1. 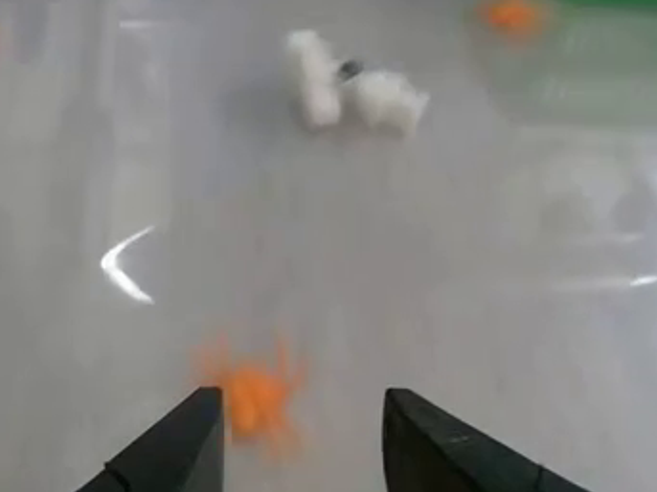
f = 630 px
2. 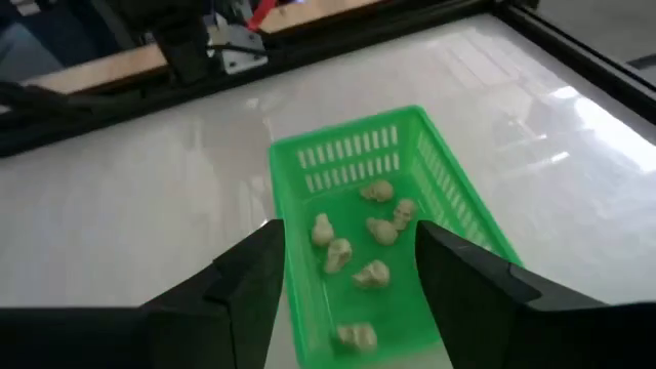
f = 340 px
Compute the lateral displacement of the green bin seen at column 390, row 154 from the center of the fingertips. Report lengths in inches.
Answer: 1.5 inches to the right.
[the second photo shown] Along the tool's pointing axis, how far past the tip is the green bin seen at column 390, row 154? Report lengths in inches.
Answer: Approximately 6.0 inches.
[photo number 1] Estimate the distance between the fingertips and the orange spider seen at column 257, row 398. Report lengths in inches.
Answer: Approximately 1.6 inches.
